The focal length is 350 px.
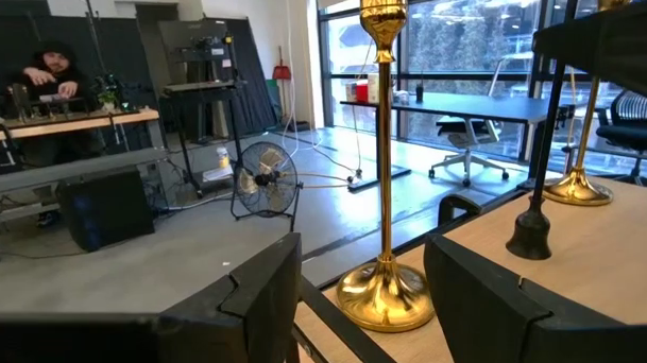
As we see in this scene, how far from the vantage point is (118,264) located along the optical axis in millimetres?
2158

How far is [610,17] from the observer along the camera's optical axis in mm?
161

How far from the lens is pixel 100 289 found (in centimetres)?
192.9

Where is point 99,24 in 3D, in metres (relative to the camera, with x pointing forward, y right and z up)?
(3.935, -2.535, 1.772)

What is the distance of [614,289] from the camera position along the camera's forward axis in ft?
0.726

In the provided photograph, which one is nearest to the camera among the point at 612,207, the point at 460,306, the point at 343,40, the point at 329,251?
the point at 460,306

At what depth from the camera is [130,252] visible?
7.516ft

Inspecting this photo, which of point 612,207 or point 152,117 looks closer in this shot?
point 612,207

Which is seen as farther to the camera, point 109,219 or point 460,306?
point 109,219

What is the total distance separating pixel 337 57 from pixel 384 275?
519.7cm

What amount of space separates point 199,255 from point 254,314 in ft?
7.633

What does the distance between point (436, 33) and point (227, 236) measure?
3.043 m

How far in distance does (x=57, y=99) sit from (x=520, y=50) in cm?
380.9

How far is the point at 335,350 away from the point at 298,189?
2.246 meters

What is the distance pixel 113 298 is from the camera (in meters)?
1.839

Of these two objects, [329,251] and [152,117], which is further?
[152,117]

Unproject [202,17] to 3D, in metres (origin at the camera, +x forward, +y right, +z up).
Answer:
(4.875, -1.700, 2.305)

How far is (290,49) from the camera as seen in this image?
5309 mm

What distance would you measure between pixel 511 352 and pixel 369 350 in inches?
5.21

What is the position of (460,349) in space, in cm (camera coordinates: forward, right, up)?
(8.1, 3.3, -4.1)

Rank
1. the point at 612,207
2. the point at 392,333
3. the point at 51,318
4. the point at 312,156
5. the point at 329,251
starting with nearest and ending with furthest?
1. the point at 51,318
2. the point at 392,333
3. the point at 612,207
4. the point at 329,251
5. the point at 312,156

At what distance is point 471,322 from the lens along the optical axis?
0.076 meters

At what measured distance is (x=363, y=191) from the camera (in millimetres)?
3041
